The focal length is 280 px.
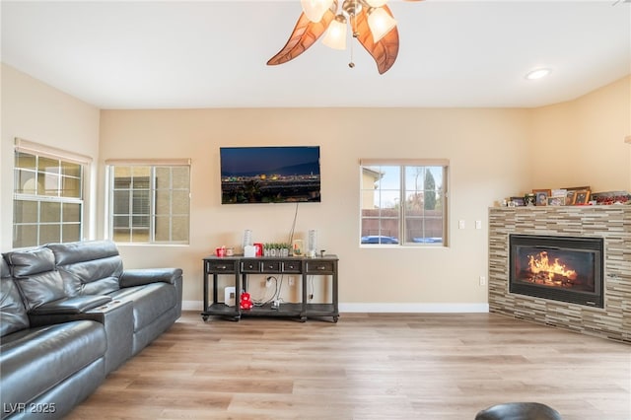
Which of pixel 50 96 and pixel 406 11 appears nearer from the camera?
pixel 406 11

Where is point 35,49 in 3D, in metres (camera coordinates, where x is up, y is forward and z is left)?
(1.40, 2.49, 2.46)

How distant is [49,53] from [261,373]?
3.36 m

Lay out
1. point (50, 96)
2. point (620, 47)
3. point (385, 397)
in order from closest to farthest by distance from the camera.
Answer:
point (385, 397) < point (620, 47) < point (50, 96)

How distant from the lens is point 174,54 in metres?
2.56

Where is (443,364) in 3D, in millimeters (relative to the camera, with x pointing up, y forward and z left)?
(-1324, 2439, -1096)

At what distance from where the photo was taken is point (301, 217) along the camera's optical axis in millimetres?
3805

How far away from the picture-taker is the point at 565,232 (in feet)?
10.6

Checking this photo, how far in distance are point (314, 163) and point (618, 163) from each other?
3.39 meters

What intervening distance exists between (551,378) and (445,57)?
2.83 m

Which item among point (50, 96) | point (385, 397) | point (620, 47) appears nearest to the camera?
point (385, 397)

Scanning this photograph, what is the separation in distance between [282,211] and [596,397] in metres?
3.31

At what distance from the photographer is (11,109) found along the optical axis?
2789mm

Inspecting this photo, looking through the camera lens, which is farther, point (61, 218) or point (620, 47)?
point (61, 218)

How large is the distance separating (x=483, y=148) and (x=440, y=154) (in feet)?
1.94

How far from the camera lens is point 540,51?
2510 mm

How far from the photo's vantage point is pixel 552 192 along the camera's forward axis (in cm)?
349

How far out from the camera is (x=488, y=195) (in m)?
3.80

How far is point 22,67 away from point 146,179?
63.3 inches

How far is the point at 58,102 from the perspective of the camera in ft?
10.8

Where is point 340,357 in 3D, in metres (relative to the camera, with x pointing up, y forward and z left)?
(-1.32, 2.54, -0.23)

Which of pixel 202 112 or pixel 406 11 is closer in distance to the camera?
pixel 406 11

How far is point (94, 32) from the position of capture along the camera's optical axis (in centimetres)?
225
